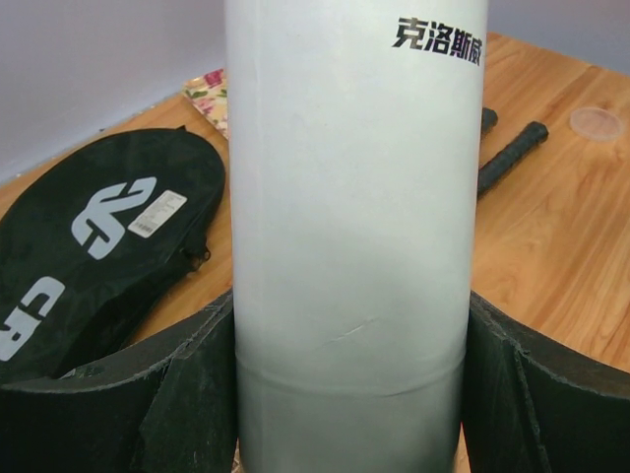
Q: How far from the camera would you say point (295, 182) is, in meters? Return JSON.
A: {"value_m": 0.085}
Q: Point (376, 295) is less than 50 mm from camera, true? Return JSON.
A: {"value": false}
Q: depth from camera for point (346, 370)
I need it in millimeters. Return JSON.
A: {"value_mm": 89}
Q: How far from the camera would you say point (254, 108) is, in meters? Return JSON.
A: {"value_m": 0.087}
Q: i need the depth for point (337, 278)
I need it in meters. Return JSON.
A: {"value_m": 0.086}
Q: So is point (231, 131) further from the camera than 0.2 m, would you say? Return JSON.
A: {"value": false}
